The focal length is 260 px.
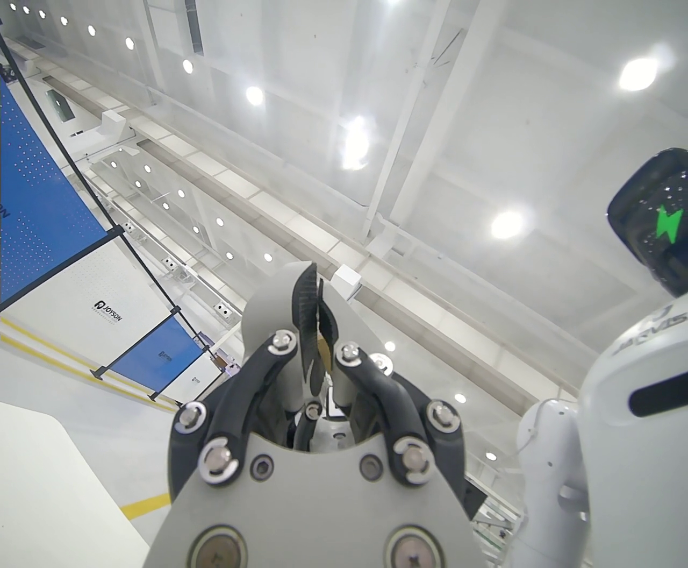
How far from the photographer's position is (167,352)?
359.3 centimetres

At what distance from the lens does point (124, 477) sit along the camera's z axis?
175.5 cm

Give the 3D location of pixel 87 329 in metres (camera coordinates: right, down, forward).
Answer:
(-2.323, 0.416, 2.394)

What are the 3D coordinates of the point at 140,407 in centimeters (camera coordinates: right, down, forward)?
(-233.9, 152.7, 313.6)

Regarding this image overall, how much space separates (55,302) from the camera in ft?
6.52

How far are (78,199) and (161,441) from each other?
8.826 ft

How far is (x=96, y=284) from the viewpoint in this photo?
221.1 centimetres

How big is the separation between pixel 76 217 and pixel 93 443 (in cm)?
165.9

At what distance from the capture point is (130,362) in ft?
10.29

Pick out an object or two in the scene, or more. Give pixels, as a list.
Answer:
- key (323, 349)

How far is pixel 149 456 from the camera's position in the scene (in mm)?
2337

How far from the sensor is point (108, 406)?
2.41 m

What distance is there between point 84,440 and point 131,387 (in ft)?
6.71

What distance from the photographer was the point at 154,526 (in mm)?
1589

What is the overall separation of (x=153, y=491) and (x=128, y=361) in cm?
173.3
